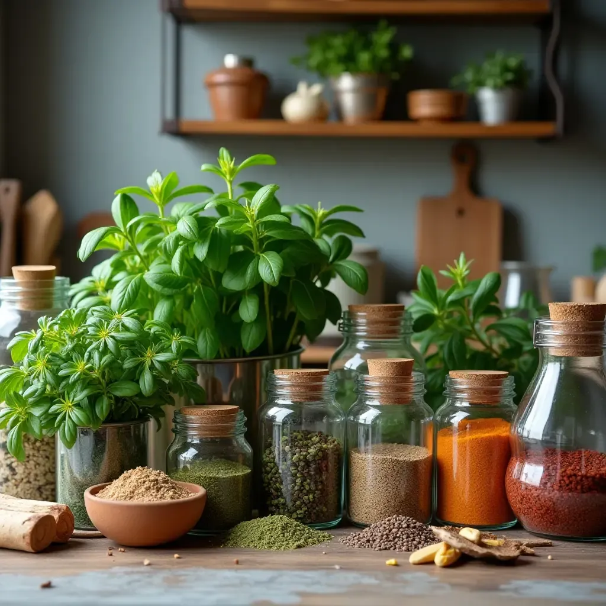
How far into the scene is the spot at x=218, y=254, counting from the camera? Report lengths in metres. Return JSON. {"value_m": 1.29}
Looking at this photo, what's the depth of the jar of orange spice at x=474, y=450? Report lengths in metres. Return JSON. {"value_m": 1.26}
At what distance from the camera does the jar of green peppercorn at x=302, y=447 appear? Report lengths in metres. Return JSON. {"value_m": 1.27}
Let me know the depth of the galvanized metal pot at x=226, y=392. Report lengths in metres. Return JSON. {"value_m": 1.34}
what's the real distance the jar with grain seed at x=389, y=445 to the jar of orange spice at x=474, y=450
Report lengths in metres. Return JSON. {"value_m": 0.08}
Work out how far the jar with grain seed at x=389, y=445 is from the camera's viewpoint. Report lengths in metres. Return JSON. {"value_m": 1.28}
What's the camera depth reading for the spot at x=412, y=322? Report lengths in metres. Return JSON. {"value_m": 1.41}
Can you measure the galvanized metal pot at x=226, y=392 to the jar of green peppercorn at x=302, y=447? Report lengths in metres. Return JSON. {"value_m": 0.12}
